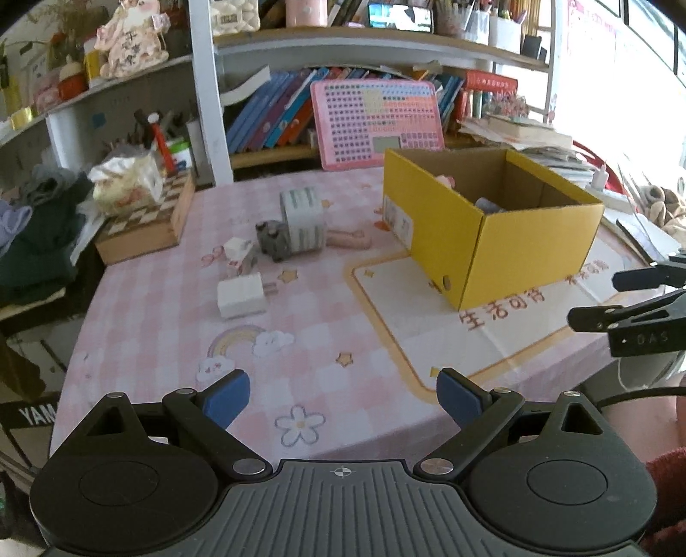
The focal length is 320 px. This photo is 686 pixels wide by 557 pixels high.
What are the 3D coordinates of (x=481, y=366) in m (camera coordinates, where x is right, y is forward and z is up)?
(0.123, 0.264, -0.064)

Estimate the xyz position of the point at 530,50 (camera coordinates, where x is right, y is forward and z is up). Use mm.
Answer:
(494, 553, 652)

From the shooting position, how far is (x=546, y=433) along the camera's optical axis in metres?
0.063

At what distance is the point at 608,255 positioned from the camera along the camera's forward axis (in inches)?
15.69

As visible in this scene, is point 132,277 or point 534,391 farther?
point 132,277

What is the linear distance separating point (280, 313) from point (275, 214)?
0.225 metres

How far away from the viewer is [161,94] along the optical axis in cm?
61.9

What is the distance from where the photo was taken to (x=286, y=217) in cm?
35.2

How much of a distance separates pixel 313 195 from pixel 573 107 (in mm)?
1403

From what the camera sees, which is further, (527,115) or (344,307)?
(527,115)

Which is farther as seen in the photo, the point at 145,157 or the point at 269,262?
the point at 145,157

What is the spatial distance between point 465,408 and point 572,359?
0.258 metres

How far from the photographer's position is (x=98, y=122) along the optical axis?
587mm

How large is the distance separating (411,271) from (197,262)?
27.7cm

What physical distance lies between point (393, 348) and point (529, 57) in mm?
864

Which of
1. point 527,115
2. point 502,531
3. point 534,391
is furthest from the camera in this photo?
point 527,115

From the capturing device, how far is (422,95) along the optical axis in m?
0.626

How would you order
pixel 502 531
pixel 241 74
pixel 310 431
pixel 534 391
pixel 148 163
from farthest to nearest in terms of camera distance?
1. pixel 241 74
2. pixel 148 163
3. pixel 534 391
4. pixel 310 431
5. pixel 502 531

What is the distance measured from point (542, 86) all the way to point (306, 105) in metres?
0.778

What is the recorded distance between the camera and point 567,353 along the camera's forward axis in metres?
0.266

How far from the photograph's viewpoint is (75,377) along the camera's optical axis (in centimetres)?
24.5

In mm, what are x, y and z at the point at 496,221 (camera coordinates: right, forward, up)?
(131, 249, 63)

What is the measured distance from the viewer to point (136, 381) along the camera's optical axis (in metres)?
0.250
